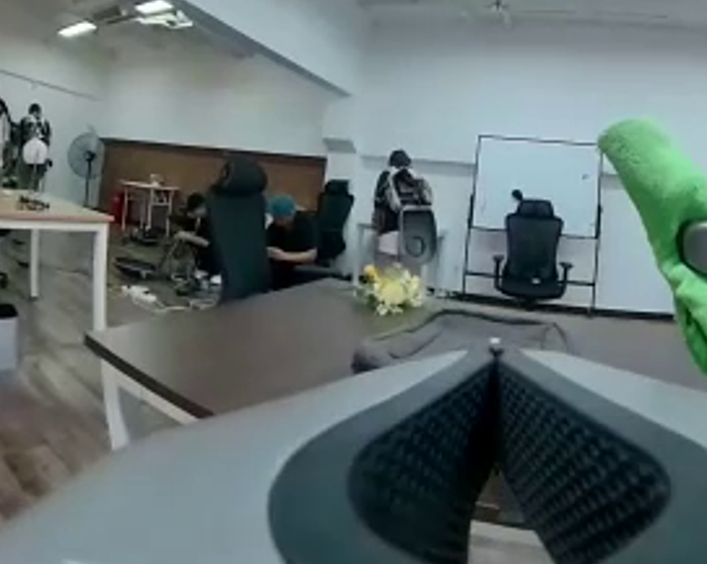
**I want to know how far the spot at pixel (604, 222) is from the camera. Use meters. Number only.**
3.16

**Has the spot at pixel (154, 211) got more than 3.3 m of space between it and the camera? Answer yes or no.**
yes

**Find the depth of the spot at pixel (334, 214). Use meters. Number only.**
4.22

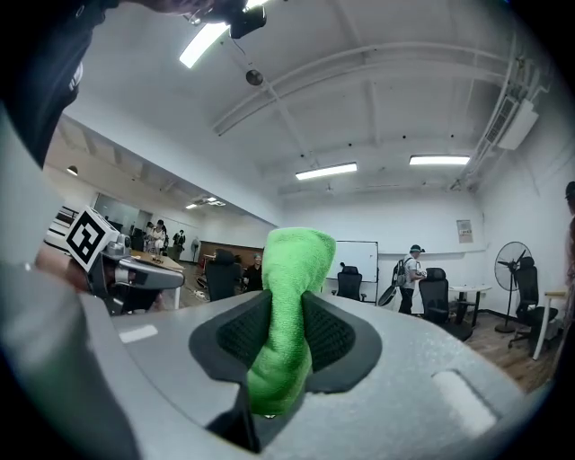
**I want to know how far the cloth @ (290, 305) is from the camera. Use meters. Number only.**
0.09

**Has the spot at pixel (229, 186) got more than 1 m of space between it and the camera? Answer yes or no.**
yes

**Find the depth of the spot at pixel (192, 130). Use meters. Number only.**
1.82

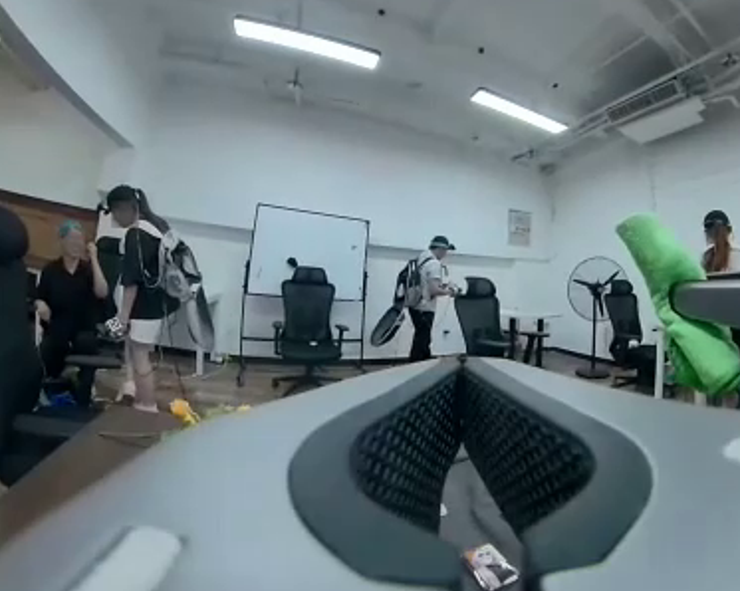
**I want to know how far the spot at pixel (627, 288) is from the camera. Use meters. Number only.**
2.38

**Has the spot at pixel (629, 18) got more than 0.49 m of space between it and the camera? Answer yes or no.**
yes

**Find the depth of the spot at pixel (243, 246). Use meters. Number only.**
3.31

